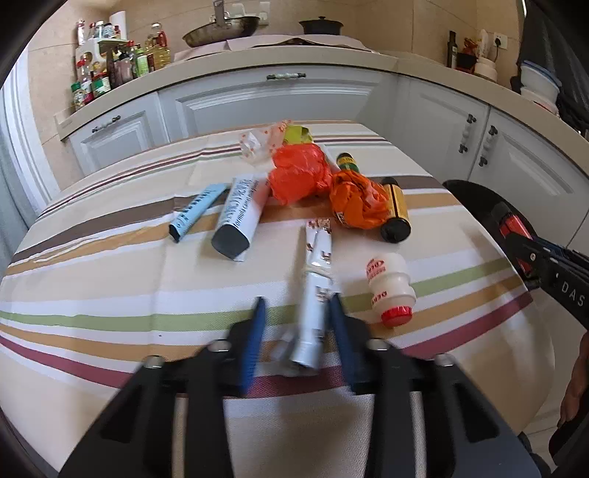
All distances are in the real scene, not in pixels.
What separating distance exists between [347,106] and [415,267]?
0.724 metres

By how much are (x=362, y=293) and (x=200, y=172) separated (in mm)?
235

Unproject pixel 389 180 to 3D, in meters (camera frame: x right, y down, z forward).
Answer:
(0.086, -0.062, 0.193)

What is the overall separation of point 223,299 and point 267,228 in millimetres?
69

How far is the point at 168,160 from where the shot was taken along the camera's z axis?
0.296m

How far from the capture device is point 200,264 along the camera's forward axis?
0.499ft

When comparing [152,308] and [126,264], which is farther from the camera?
[126,264]

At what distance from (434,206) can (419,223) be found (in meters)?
0.042

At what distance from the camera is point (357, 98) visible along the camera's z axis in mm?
640

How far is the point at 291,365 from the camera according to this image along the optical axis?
0.307ft

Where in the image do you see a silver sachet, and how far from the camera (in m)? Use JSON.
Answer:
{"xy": [313, 316], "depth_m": 0.107}

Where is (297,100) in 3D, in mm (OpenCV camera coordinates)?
(1, -469, 612)

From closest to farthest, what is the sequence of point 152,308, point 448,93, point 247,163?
point 152,308 → point 247,163 → point 448,93

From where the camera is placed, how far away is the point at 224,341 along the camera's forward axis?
8.2 centimetres

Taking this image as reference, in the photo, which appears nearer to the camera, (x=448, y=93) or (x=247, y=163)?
(x=247, y=163)

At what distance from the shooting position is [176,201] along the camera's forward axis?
0.690 feet

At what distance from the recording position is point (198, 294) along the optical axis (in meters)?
0.135

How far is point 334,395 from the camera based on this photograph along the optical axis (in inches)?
3.65
